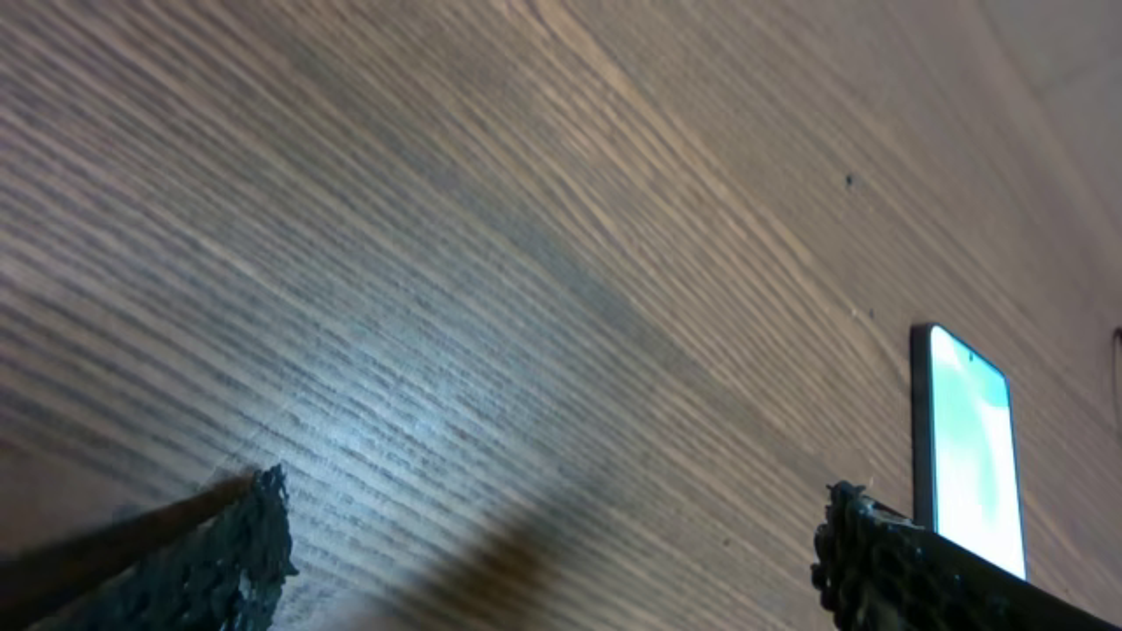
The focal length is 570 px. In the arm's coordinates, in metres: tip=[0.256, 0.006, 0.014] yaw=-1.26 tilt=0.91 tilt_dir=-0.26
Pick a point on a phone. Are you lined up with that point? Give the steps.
Phone: at (965, 446)
Going straight down, the gripper lands at: (476, 509)
Offset right in the image ≈ 0.221 m
Offset up in the image ≈ 0.018 m
Image right, in the arm's axes = (cos(yaw), sin(yaw)) = (cos(-1.26), sin(-1.26)) = (0.306, -0.952)
Image up, in the arm's axes = (-sin(yaw), cos(yaw)) = (0.952, 0.306)
Move = offset right × image right + offset up × image up = 0.221 × (0.306, -0.952) + 0.018 × (0.952, 0.306) = (0.085, -0.205) m
New position = tip + move = (0.256, 0.006) + (0.085, -0.205) = (0.341, -0.199) m
Length of the move = √(0.085² + (-0.205)²) = 0.222 m
Lined up (within 0.02 m)? 0.222 ≥ 0.02, so no
